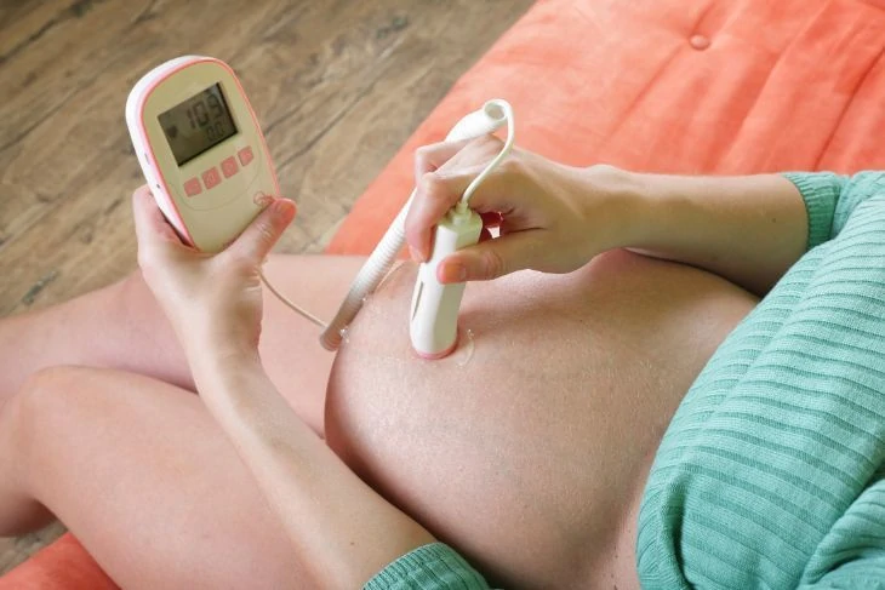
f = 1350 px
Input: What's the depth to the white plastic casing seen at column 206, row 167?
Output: 34.9 in
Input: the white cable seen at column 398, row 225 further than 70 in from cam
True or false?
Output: false
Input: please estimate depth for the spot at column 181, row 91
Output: 33.9 in
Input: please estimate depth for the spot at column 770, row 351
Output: 32.7 in
